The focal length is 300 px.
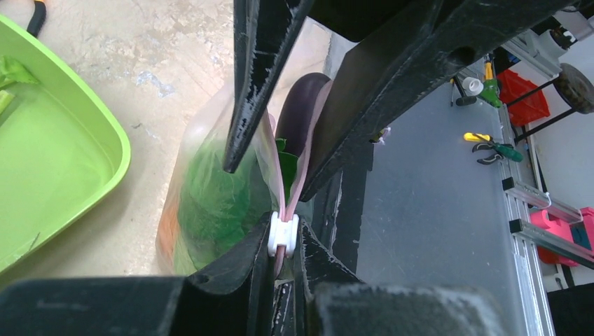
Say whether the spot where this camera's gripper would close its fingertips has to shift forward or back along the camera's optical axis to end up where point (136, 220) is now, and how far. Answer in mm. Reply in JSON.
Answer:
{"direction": "forward", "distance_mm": 230}

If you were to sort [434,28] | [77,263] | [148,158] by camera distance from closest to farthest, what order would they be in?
[434,28], [77,263], [148,158]

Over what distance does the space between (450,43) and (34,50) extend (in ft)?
1.44

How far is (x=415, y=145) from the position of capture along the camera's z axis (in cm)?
66.3

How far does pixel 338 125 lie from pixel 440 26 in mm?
45

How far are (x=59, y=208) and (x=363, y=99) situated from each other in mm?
394

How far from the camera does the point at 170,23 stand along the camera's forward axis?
526 mm

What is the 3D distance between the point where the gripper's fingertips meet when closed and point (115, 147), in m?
0.30

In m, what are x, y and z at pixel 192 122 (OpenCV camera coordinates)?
(-0.162, -0.071, 0.453)

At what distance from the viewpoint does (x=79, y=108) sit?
0.36m

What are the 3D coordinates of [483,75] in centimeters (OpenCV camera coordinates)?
(57.5, -29.4, 94.3)

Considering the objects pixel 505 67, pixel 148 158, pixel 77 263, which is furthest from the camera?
pixel 505 67

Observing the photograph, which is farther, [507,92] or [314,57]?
[507,92]

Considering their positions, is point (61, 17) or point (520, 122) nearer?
point (61, 17)

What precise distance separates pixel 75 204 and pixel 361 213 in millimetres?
412

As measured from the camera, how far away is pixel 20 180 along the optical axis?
0.34 m

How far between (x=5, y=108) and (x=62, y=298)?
0.47m

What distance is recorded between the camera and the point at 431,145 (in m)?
0.69

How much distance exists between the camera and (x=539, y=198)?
0.75m

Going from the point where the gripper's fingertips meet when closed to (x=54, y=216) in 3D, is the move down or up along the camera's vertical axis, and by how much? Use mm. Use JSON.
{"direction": "down", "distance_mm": 29}

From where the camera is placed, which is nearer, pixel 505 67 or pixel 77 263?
pixel 77 263

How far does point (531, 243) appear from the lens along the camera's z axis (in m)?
0.68

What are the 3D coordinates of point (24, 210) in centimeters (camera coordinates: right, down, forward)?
(-30.6, 4.5, 33.0)

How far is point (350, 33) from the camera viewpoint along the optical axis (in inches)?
5.30

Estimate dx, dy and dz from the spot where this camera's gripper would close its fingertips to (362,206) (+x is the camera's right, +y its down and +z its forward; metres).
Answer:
(0.115, 0.041, 0.382)

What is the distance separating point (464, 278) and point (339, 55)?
0.53 m

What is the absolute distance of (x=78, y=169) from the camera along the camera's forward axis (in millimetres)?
370
